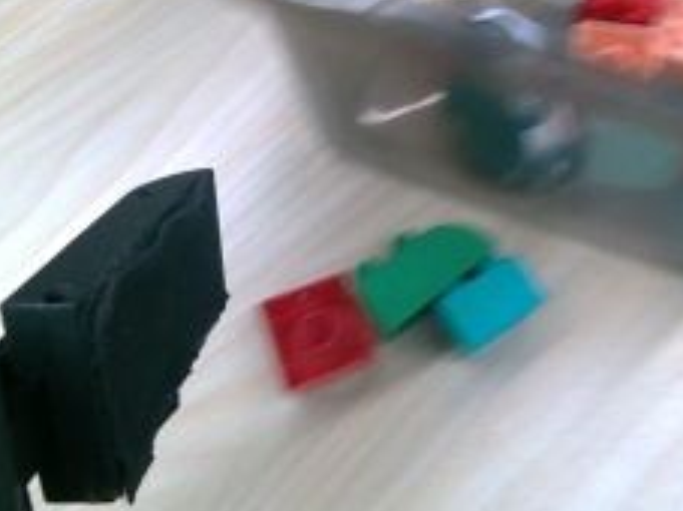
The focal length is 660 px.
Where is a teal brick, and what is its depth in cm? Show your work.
Pixel: (488, 302)
Opposite edges: (449, 332), (527, 275)
Size in pixels = √((527 − 449)² + (332 − 275)²) = 97 px
True size ≈ 3.2 cm
Depth = focal length × true size / size in pixels = 660 × 3.2 / 97 = 21.8 cm
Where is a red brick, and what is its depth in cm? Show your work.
Pixel: (320, 329)
Opposite edges: (304, 288), (338, 378)
Size in pixels = √((338 − 304)² + (378 − 288)²) = 96 px
True size ≈ 3.2 cm
Depth = focal length × true size / size in pixels = 660 × 3.2 / 96 = 22.0 cm
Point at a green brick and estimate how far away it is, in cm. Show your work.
Pixel: (422, 272)
Opposite edges: (365, 309), (471, 225)
Size in pixels = √((471 − 365)² + (309 − 225)²) = 135 px
True size ≈ 4.6 cm
Depth = focal length × true size / size in pixels = 660 × 4.6 / 135 = 22.5 cm
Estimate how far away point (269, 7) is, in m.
0.14
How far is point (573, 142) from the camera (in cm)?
23.3
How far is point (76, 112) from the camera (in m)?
0.27
